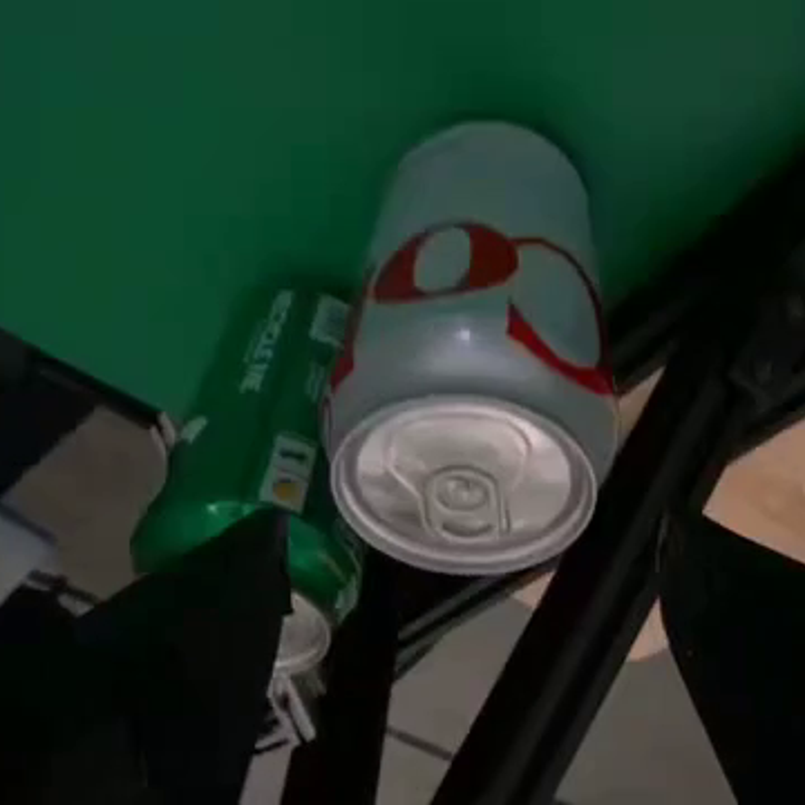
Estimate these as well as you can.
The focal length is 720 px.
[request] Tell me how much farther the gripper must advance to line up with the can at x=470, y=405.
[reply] about 3.9 centimetres
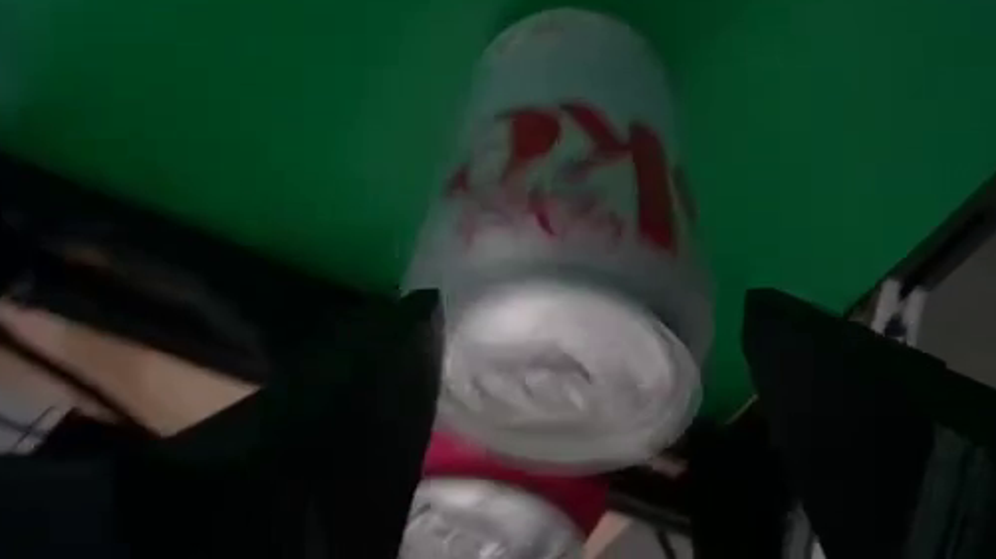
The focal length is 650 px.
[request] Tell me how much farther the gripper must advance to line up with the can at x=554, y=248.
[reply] about 0.9 centimetres
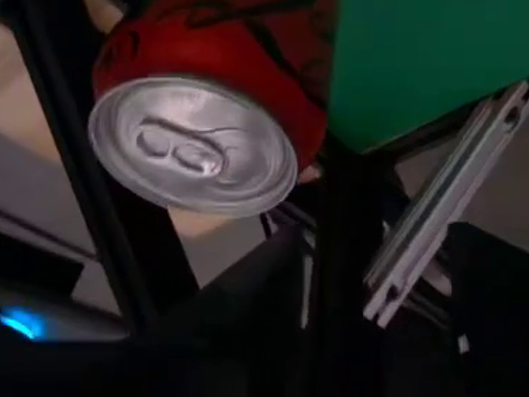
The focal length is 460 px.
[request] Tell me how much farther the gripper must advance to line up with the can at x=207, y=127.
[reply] about 1.2 centimetres
